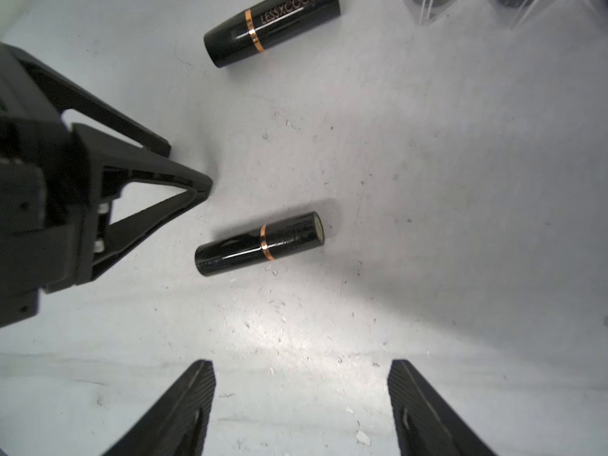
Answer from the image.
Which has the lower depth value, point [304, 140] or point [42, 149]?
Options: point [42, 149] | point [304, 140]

point [42, 149]

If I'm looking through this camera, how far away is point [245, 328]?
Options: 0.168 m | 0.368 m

0.168 m

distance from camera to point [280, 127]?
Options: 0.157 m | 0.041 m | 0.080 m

0.157 m

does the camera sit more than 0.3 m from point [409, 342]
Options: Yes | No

No

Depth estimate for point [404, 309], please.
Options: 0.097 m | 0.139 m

0.139 m

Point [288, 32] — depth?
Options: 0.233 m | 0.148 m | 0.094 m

0.148 m

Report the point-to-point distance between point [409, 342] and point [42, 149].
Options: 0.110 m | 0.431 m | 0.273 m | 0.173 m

0.173 m

